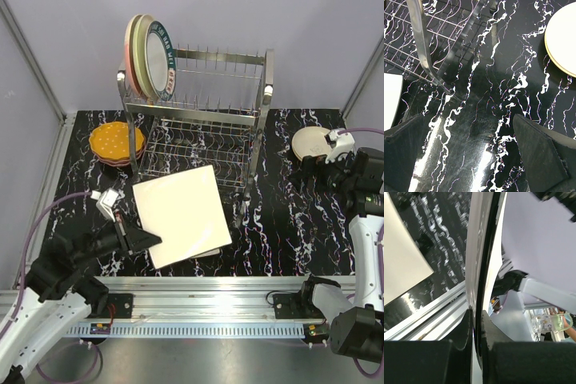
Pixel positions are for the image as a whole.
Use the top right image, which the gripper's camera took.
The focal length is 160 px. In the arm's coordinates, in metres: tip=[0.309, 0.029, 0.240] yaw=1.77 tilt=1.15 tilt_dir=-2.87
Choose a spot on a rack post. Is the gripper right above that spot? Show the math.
Rack post: at (423, 44)
Going straight down, the gripper lands at: (485, 131)
Gap right in the picture ≈ -0.074 m
Gap up in the picture ≈ 0.117 m
Picture right, in the arm's axes = (cos(yaw), sin(yaw)) = (cos(1.77), sin(1.77)) = (-0.198, 0.980)
Picture up, in the arm's axes = (-sin(yaw), cos(yaw)) = (-0.980, -0.198)
Move = gap right * picture right + gap up * picture up = -0.074 * (-0.198, 0.980) + 0.117 * (-0.980, -0.198) = (-0.100, -0.096) m
Target = tip + move = (0.309, 0.029) + (-0.100, -0.096) = (0.209, -0.067) m
Distance to move = sqrt((-0.100)^2 + (-0.096)^2) = 0.139 m
Lined up (within 0.02 m)? 0.139 >= 0.02, so no
